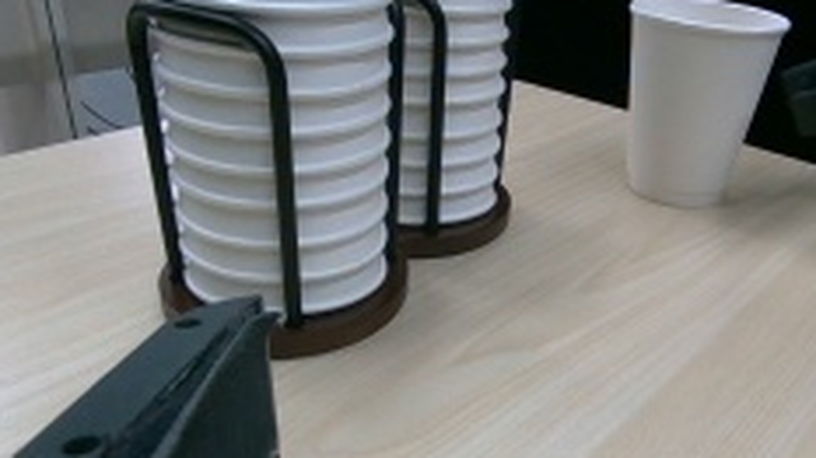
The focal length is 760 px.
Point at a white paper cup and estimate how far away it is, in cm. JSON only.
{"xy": [705, 43], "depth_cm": 40.1}
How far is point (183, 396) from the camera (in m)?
0.076
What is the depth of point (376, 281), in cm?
32.2
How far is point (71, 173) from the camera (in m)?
0.438
